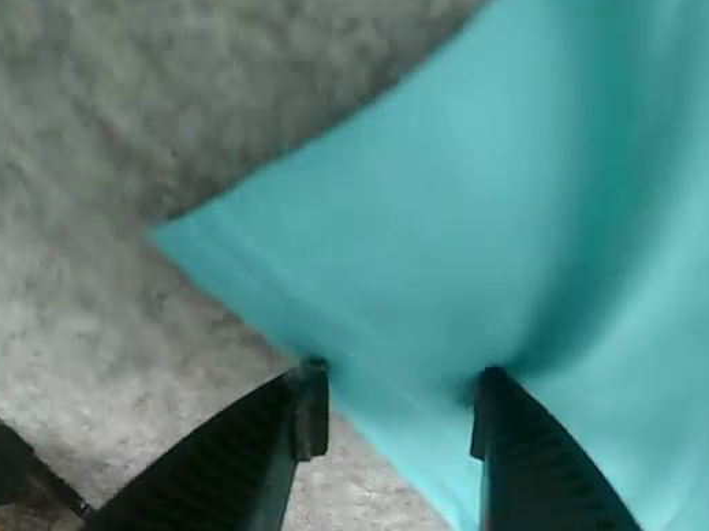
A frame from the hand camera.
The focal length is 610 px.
**Question:** From where this photo was taken, how far away is the spot at pixel [485, 356] (cm)? No need to be exact. Answer in JSON.
**Answer:** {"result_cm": 12}

**Question:** Tell me the distance from the viewpoint to the teal shirt @ [574, 227]. [cm] No need to be exact. Answer in JSON.
**Answer:** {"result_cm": 9}

**Question:** Please tell me the depth of the spot at pixel [41, 120] as seen from the camera. [cm] No need to be exact. Answer in JSON.
**Answer:** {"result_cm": 9}

**Question:** For this image, determine the depth of the spot at pixel [705, 269]. [cm] No need to be exact. Answer in JSON.
**Answer:** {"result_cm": 10}

